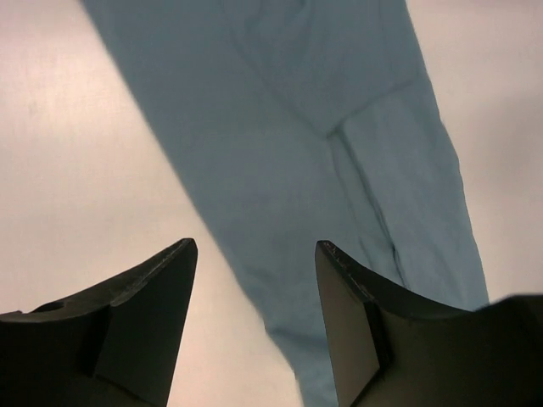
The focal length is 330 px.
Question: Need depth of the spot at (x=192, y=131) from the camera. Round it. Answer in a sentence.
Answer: The camera depth at the spot at (x=192, y=131) is 11 inches.

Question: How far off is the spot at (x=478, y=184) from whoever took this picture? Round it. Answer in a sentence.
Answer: As far as I can tell, the spot at (x=478, y=184) is 14 inches from the camera.

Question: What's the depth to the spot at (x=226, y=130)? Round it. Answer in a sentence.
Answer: The distance from the camera to the spot at (x=226, y=130) is 11 inches.

